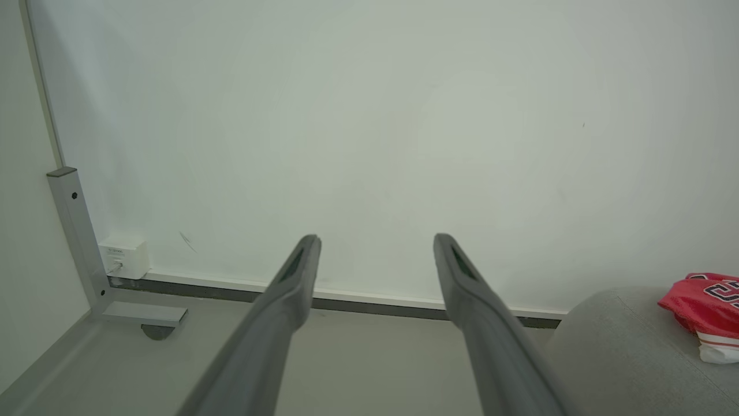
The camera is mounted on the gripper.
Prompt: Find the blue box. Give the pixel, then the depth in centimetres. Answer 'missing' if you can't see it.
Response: missing

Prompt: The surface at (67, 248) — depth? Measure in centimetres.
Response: Its depth is about 48.6 centimeters.

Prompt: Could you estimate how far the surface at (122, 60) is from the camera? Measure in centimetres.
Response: The surface at (122, 60) sits about 50.3 centimeters away.

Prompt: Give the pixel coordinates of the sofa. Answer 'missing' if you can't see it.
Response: (612, 347)

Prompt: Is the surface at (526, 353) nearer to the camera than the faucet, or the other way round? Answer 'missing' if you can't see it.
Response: missing

